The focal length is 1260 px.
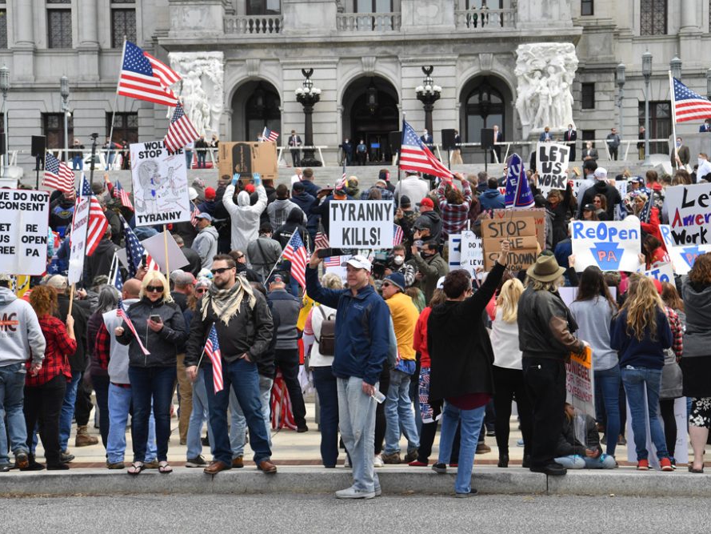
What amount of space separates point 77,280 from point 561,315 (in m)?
5.12

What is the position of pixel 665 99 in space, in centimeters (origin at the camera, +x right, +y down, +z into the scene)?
(1138, -614, 4626)

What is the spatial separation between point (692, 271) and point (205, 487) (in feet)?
14.7

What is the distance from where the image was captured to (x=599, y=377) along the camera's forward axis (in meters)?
11.4

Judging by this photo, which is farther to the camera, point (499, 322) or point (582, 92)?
point (582, 92)

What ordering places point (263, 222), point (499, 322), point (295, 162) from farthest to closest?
point (295, 162) → point (263, 222) → point (499, 322)

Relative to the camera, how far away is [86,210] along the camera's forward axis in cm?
1314

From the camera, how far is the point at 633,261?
46.5ft

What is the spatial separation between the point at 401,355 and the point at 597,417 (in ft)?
8.10

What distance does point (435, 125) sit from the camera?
42.2 m

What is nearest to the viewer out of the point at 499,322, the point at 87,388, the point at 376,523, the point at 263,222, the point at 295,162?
the point at 376,523

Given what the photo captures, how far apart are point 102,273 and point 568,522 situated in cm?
977

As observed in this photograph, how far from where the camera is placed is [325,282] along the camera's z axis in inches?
469

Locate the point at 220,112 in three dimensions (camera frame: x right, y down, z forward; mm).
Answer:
(-4486, -5123, 41968)

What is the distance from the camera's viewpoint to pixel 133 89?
19092mm

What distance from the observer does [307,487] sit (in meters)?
10.7

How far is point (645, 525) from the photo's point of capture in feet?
30.2

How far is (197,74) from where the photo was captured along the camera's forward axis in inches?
1639

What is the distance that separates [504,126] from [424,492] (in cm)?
3445

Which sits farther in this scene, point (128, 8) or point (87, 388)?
point (128, 8)

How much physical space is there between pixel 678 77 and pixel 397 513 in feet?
100

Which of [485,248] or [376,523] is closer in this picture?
[376,523]

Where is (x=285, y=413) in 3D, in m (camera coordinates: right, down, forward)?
(-0.78, 1.62, 13.96)
